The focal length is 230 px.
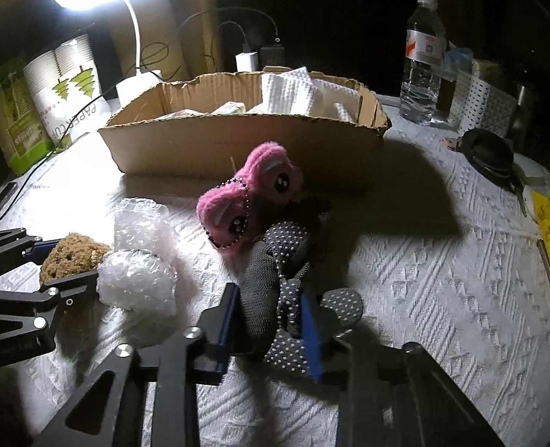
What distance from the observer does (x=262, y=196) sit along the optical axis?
0.132 metres

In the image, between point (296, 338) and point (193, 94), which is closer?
point (296, 338)

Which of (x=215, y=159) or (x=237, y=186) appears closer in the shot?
(x=237, y=186)

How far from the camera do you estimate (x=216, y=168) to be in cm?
19.4

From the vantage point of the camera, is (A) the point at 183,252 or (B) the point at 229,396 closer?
(B) the point at 229,396

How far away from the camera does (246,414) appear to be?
88 mm

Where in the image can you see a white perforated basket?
(479, 105)

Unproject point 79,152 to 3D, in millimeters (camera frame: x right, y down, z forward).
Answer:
(-324, -120, 273)

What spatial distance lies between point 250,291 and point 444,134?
14.94 inches

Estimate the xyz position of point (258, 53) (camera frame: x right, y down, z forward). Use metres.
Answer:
(-0.024, -0.280, 0.309)

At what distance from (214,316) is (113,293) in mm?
68

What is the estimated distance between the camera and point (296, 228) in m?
0.124

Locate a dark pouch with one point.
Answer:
[486,154]

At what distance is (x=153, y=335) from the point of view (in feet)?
0.379

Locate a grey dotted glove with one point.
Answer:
(271,283)

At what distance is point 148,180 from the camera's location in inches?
8.39

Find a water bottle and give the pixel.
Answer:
[422, 60]

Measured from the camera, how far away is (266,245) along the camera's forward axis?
0.120m

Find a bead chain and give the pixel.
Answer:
[247, 202]

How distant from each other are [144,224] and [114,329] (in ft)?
0.244

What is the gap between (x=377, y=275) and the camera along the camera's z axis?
140mm

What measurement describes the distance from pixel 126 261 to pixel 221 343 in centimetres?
7.8
